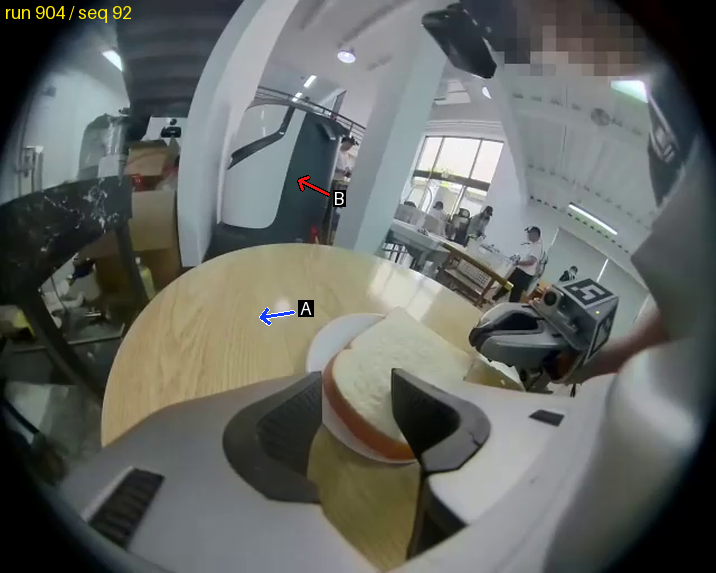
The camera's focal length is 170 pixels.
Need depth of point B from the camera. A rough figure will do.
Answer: 81 centimeters
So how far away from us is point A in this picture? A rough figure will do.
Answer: 18 centimeters
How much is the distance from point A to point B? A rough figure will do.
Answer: 91 centimeters
